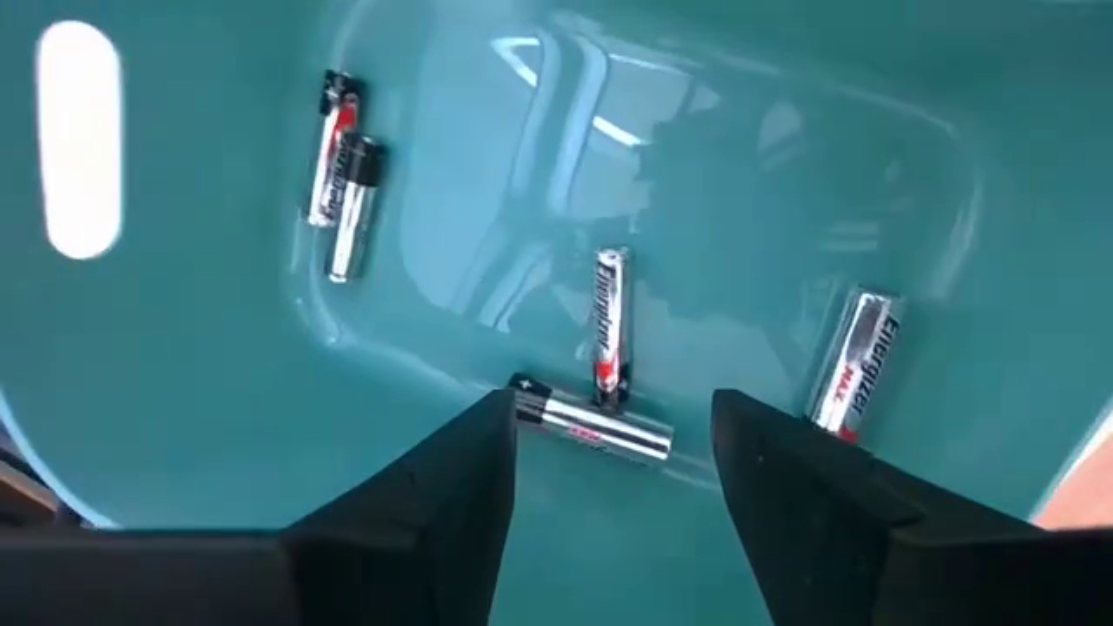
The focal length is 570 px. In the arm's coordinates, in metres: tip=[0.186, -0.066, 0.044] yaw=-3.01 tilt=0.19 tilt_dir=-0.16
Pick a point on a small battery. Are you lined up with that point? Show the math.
Small battery: at (863, 339)
Where the gripper would land: (632, 333)
Gap right in the image ≈ 0.058 m
Gap up in the image ≈ 0.003 m
Image right, in the arm's axes = (cos(yaw), sin(yaw)) = (cos(-3.01), sin(-3.01)) = (-0.991, -0.131)
Image up, in the arm's axes = (-sin(yaw), cos(yaw)) = (0.131, -0.991)
Move = gap right · image right + gap up · image up = 0.058 · (-0.991, -0.131) + 0.003 · (0.131, -0.991) = (-0.057, -0.011) m
Target = tip + move = (0.186, -0.066) + (-0.057, -0.011) = (0.129, -0.077) m
Length of the move = √((-0.057)² + (-0.011)²) = 0.058 m
Lined up (within 0.02 m)? 0.058 ≥ 0.02, so no
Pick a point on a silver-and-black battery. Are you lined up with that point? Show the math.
Silver-and-black battery: at (360, 176)
Where the gripper would land: (632, 333)
Gap right in the image ≈ -0.079 m
Gap up in the image ≈ 0.043 m
Image right, in the arm's axes = (cos(yaw), sin(yaw)) = (cos(-3.01), sin(-3.01)) = (-0.991, -0.131)
Image up, in the arm's axes = (-sin(yaw), cos(yaw)) = (0.131, -0.991)
Move = gap right · image right + gap up · image up = -0.079 · (-0.991, -0.131) + 0.043 · (0.131, -0.991) = (0.084, -0.032) m
Target = tip + move = (0.186, -0.066) + (0.084, -0.032) = (0.270, -0.098) m
Length of the move = √(0.084² + (-0.032)²) = 0.090 m
Lined up (within 0.02 m)? 0.090 ≥ 0.02, so no
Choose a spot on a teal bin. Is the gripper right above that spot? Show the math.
Teal bin: at (818, 146)
Where the gripper would land: (632, 333)
Gap right in the image ≈ 0.044 m
Gap up in the image ≈ 0.050 m
Image right, in the arm's axes = (cos(yaw), sin(yaw)) = (cos(-3.01), sin(-3.01)) = (-0.991, -0.131)
Image up, in the arm's axes = (-sin(yaw), cos(yaw)) = (0.131, -0.991)
Move = gap right · image right + gap up · image up = 0.044 · (-0.991, -0.131) + 0.050 · (0.131, -0.991) = (-0.037, -0.055) m
Target = tip + move = (0.186, -0.066) + (-0.037, -0.055) = (0.149, -0.121) m
Length of the move = √((-0.037)² + (-0.055)²) = 0.066 m
Lined up (within 0.02 m)? 0.066 ≥ 0.02, so no
